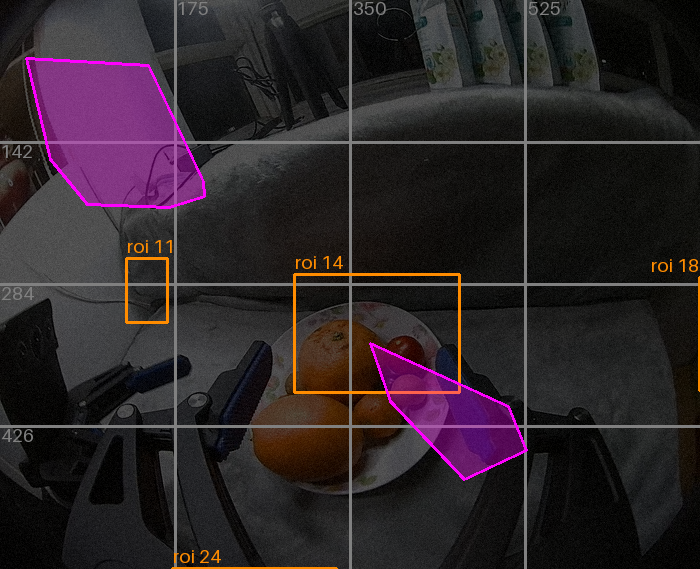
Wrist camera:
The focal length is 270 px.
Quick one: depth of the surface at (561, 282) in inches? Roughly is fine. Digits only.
7
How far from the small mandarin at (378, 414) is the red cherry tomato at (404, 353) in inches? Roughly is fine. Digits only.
2
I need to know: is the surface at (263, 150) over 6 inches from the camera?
Yes.
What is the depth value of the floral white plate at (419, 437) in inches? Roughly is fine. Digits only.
6
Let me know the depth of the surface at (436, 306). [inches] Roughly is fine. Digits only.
10
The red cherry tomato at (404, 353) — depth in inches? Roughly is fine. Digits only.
8
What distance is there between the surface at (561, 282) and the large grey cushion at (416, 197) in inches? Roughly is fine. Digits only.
6
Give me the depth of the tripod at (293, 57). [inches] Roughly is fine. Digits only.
9
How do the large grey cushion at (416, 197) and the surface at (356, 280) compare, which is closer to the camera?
large grey cushion at (416, 197)
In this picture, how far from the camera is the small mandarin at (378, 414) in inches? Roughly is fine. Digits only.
7
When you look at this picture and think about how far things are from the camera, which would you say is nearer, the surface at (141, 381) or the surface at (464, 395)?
surface at (464, 395)
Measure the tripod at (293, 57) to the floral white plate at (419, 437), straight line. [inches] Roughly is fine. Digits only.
15
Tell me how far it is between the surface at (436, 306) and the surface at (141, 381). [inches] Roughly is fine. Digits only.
11
